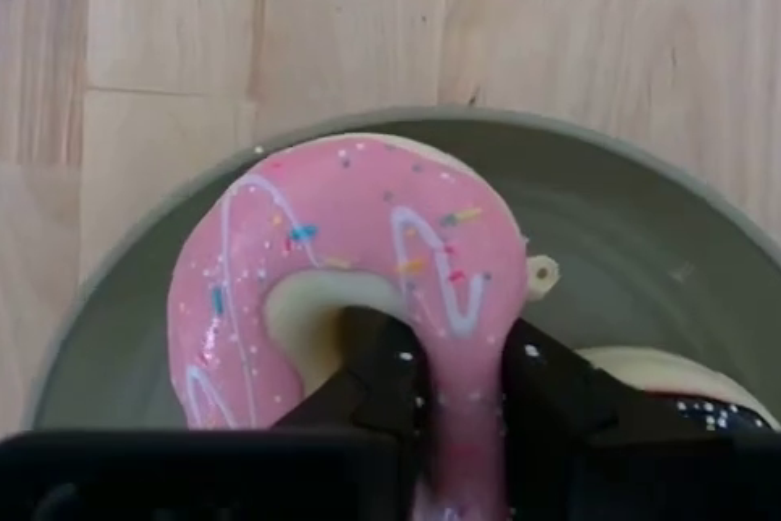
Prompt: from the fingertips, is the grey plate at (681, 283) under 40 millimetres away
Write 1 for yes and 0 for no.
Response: 0

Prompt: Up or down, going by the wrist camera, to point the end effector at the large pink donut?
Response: Up.

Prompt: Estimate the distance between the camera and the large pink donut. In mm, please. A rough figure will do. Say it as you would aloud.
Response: Eighty-eight millimetres.

